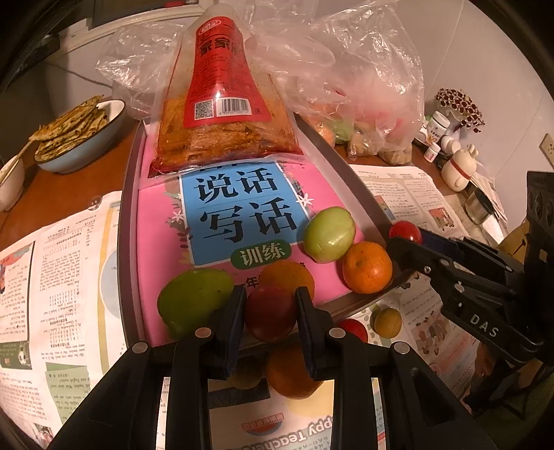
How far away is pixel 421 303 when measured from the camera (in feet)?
0.589

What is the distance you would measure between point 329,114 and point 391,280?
22.4cm

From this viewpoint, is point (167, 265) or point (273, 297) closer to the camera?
point (273, 297)

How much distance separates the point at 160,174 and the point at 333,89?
0.786 feet

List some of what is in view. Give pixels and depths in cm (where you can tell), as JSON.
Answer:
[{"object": "green apple", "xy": [329, 234], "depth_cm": 15.5}, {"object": "snack bag", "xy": [222, 104], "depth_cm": 18.3}, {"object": "green mango", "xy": [194, 298], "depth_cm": 10.9}, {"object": "white figurine", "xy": [459, 166]}, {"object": "grey tray", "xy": [125, 222], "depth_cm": 14.5}, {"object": "dark red tomato", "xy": [271, 313], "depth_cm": 10.1}]

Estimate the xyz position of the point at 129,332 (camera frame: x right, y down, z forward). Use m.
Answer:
(-0.087, 0.058, 0.099)

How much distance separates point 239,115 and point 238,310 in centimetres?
19.0

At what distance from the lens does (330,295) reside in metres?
0.162

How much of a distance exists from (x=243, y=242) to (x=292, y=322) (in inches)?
3.54

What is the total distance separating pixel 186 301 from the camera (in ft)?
0.349

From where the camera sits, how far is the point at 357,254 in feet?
0.496

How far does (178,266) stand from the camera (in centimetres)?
15.6

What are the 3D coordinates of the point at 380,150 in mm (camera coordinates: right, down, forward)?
(179, -144, 301)

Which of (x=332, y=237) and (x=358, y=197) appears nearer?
(x=332, y=237)

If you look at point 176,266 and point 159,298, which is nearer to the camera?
point 159,298

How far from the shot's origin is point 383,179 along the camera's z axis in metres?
0.286

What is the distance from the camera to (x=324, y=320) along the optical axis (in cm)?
8.8

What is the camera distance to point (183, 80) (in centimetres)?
19.0
